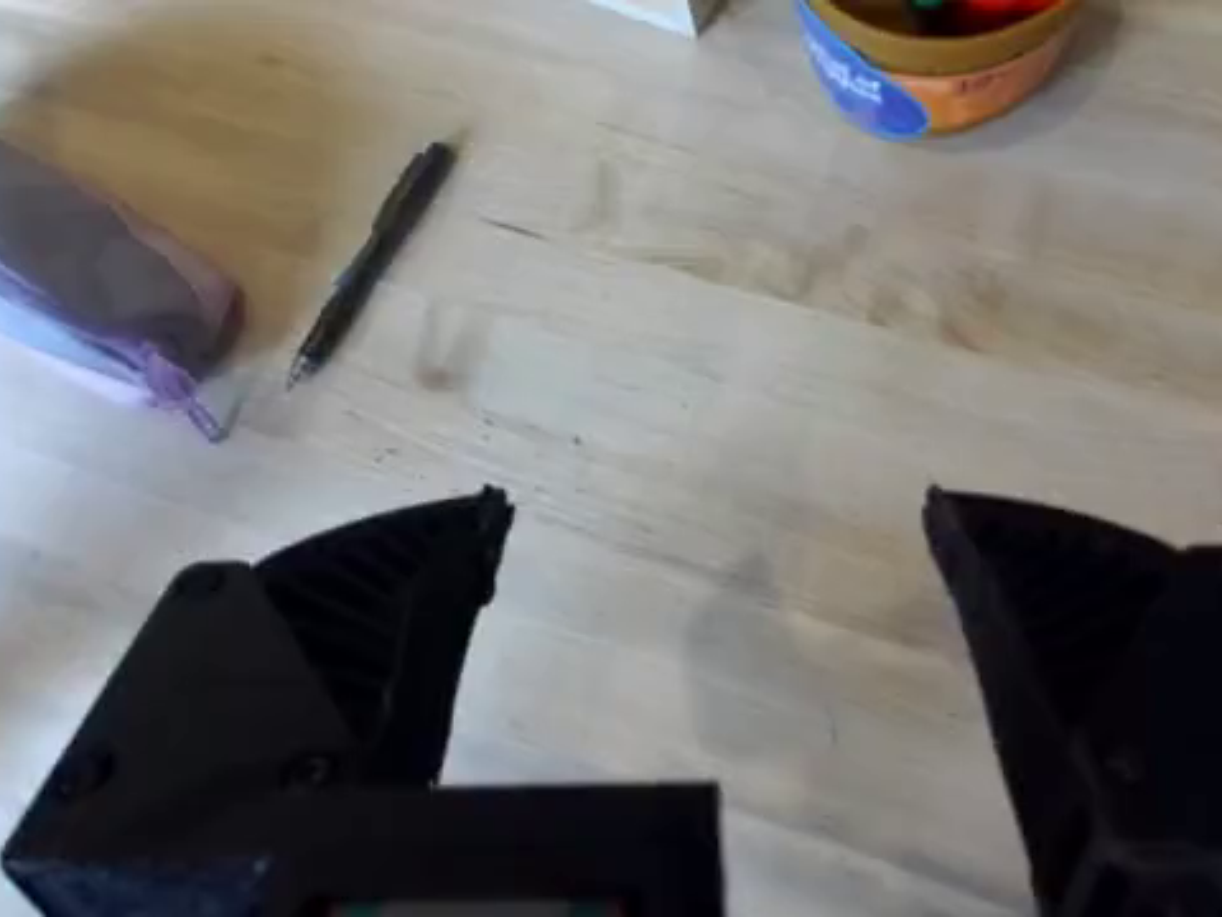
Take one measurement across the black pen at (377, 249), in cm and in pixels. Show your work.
True size ≈ 14.6 cm
Endpoints: (288, 388), (444, 146)
Size in pixels = √((444 - 288)² + (388 - 146)²) = 288 px
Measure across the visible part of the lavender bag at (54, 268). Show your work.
True size ≈ 8.0 cm
Endpoints: (16, 340), (95, 194)
Size in pixels = √((95 - 16)² + (340 - 194)²) = 166 px
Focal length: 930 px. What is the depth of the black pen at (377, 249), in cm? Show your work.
Depth = focal length × true size / size in pixels = 930 × 14.6 / 288 = 47.1 cm
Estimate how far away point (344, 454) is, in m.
0.46
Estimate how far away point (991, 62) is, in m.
0.36
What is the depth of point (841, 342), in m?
0.43
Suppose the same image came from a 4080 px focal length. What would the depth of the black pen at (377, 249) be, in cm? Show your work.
Depth = focal length × true size / size in pixels = 4080 × 14.6 / 288 = 206.8 cm
